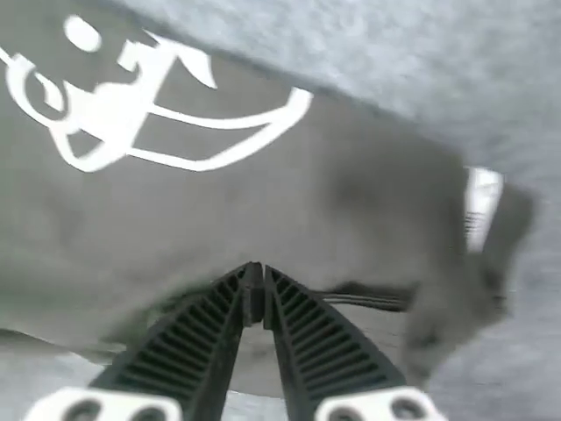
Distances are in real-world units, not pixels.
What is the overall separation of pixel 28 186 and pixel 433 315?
199 mm

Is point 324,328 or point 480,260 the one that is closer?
point 324,328

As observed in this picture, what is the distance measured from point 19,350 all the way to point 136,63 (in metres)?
0.16

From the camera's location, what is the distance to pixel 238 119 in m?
0.17

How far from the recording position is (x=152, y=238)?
184 mm

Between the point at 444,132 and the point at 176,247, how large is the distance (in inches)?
5.16

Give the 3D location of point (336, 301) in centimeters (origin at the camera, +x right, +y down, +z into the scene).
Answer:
(2.3, 4.5, 19.5)

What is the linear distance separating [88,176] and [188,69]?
0.06 metres

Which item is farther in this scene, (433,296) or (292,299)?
(433,296)

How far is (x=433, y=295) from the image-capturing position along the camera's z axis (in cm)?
19.5

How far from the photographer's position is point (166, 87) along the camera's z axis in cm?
16.4

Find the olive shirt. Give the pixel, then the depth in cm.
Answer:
(264, 183), 17.6 cm

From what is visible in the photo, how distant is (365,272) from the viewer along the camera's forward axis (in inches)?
7.52

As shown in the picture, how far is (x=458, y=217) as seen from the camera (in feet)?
0.60

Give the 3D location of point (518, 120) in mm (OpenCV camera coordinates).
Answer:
(98, -39, 170)

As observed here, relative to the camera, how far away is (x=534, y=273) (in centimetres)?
19.2

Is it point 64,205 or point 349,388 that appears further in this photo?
point 64,205

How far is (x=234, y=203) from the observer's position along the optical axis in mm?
179
